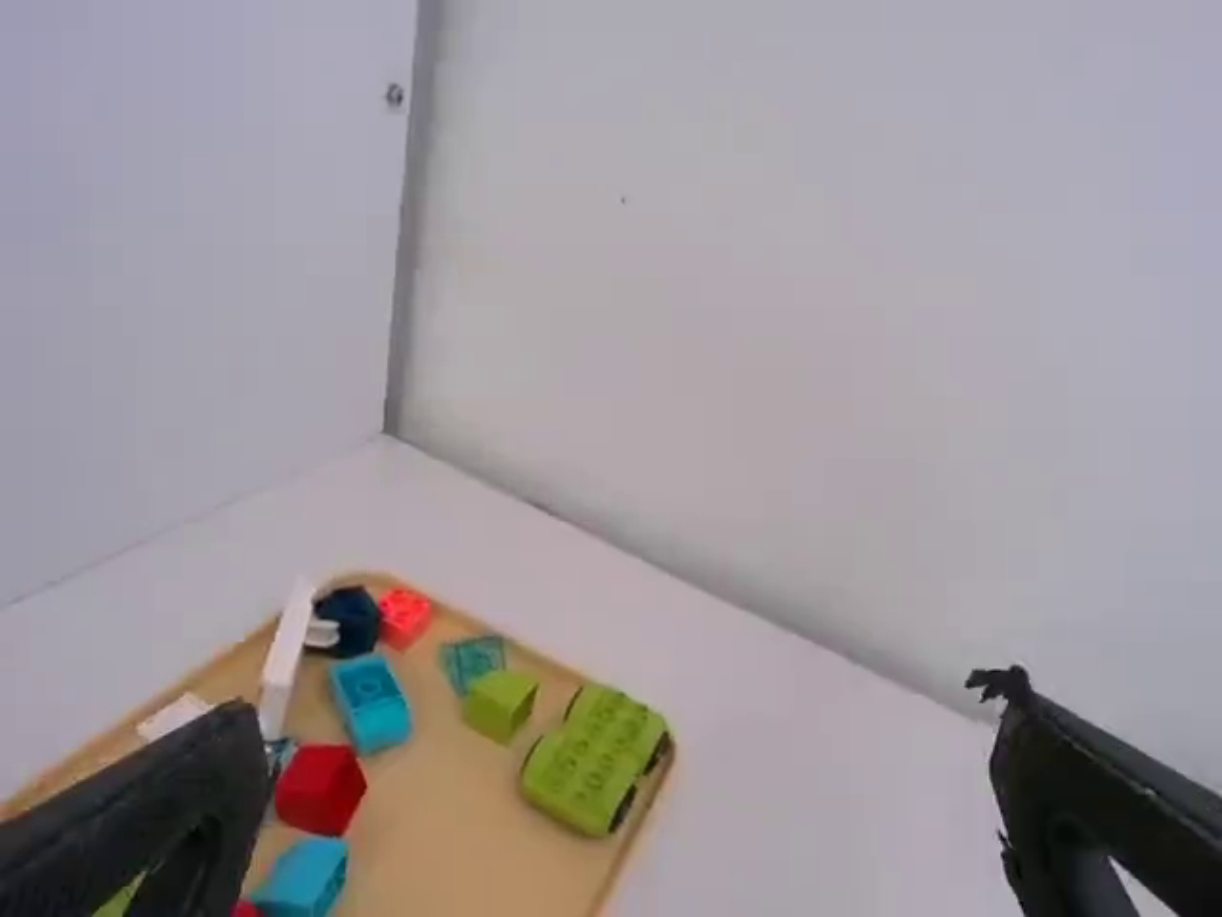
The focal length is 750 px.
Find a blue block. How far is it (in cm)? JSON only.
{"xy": [371, 702], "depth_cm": 43.0}
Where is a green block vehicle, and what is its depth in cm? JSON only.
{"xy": [594, 759], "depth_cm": 42.6}
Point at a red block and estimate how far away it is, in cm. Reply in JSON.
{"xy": [321, 786], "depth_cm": 36.5}
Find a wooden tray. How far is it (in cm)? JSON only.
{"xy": [466, 822], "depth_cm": 40.0}
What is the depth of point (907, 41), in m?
0.464
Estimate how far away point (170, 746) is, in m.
0.077
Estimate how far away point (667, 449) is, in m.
0.639
